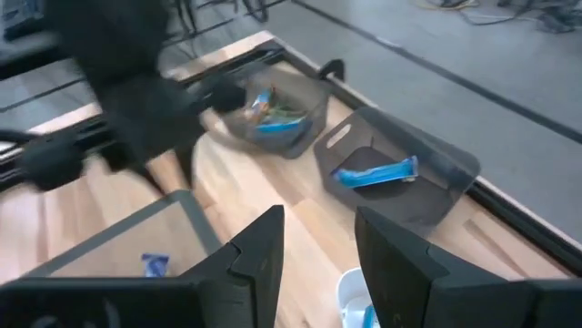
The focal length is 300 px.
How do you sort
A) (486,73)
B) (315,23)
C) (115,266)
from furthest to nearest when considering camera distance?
(315,23)
(486,73)
(115,266)

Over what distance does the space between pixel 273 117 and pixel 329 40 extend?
225.6 cm

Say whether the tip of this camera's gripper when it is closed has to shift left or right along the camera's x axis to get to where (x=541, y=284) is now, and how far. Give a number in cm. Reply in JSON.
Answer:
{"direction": "right", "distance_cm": 2.0}

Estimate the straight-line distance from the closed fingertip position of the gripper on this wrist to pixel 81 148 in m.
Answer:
0.210

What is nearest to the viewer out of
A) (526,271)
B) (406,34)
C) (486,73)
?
(526,271)

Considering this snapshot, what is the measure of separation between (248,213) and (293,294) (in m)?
0.145

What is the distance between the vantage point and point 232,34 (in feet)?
9.085

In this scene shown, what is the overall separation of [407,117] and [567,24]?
5.345 ft

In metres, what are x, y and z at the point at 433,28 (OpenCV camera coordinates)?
(1.195, -1.162, 2.481)

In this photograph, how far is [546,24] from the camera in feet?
7.610

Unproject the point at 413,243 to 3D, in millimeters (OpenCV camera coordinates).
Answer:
(31, 20, 74)

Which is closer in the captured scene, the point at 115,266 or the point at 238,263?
the point at 238,263

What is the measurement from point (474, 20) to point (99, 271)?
3081 mm

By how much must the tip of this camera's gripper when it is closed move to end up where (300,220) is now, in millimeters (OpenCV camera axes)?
(2, 64, 342)

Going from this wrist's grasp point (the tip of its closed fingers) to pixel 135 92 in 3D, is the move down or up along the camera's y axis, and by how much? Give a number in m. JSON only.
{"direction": "up", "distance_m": 0.073}

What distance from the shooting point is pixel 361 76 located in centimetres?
216.3

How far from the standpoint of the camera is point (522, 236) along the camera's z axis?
39.2 cm

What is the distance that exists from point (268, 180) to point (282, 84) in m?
0.215

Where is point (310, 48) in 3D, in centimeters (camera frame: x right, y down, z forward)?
(15.6, -99.4, 249.9)

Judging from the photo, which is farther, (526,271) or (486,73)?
(486,73)

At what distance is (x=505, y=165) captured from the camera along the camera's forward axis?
1521 millimetres

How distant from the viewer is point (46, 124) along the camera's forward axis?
0.692 m

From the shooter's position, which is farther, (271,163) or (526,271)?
(271,163)

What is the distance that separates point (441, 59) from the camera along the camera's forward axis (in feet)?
7.157

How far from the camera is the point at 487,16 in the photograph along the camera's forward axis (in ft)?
8.215

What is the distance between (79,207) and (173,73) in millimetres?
389

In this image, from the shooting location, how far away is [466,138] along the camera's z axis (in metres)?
1.674
